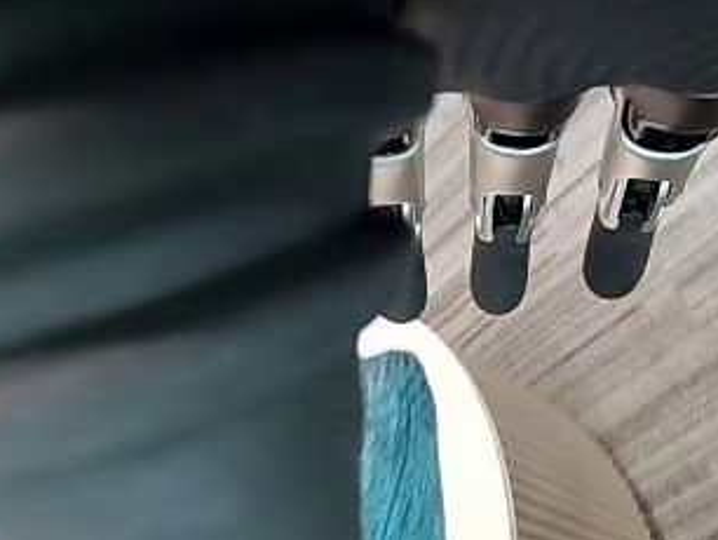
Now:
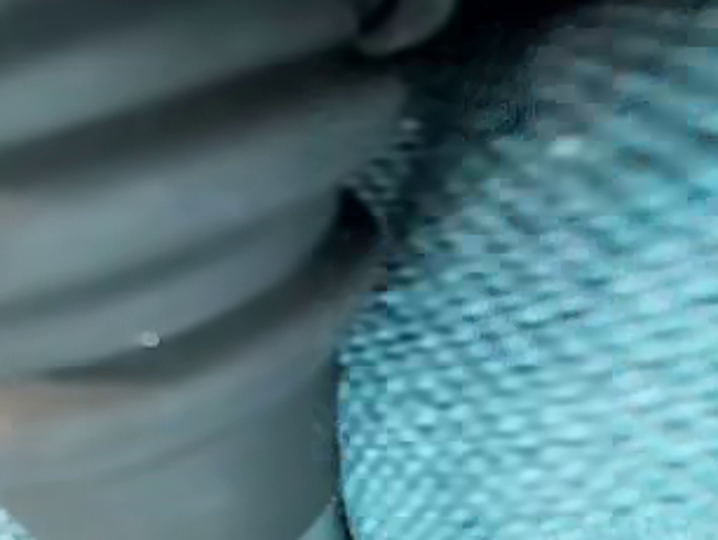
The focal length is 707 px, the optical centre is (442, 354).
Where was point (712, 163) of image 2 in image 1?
out of view
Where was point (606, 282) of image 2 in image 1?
out of view
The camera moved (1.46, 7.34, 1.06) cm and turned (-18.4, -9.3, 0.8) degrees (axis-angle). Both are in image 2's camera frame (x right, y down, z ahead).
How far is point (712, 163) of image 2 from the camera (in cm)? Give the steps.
Match in image 1: out of view, so can't triangulate
Estimated depth ~ 6.2 cm
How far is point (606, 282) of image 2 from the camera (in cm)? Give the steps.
Match in image 1: out of view, so can't triangulate
Estimated depth ~ 6.5 cm
